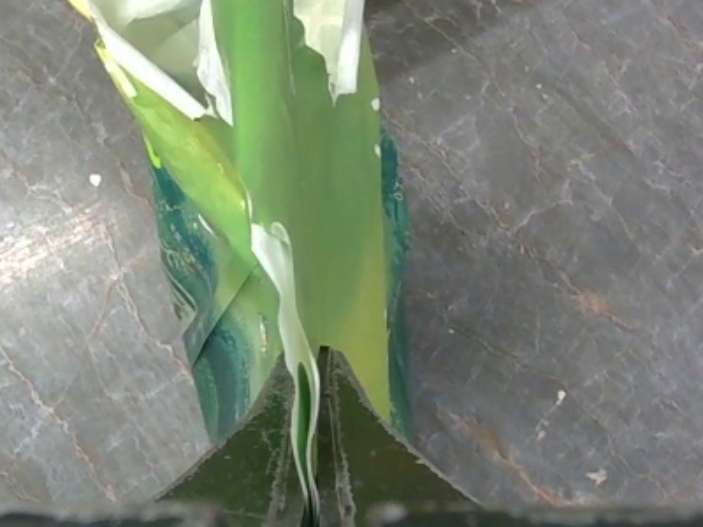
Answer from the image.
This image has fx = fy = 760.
distance camera pixel (60, 376)
I need it in cm.
40.1
How far from the camera would you say pixel (638, 440) is? I need it in cm.
42.7
Which one's further back, pixel (670, 362) or pixel (308, 389)?
pixel (670, 362)
If I'm looking through this camera, how far away is pixel (535, 11)? I need it in cm.
47.6
Depth of pixel (512, 136) from the viewer? I need it in cm.
45.7
Not the pixel distance, the real one: how far is pixel (512, 136) from pixel (60, 376)? I need it in cm.
29.3
Work out how far pixel (670, 362) is from pixel (535, 11). I need it in cm.
22.7
Tell me the distance from the viewpoint to pixel (529, 394). I need it in cm.
42.6
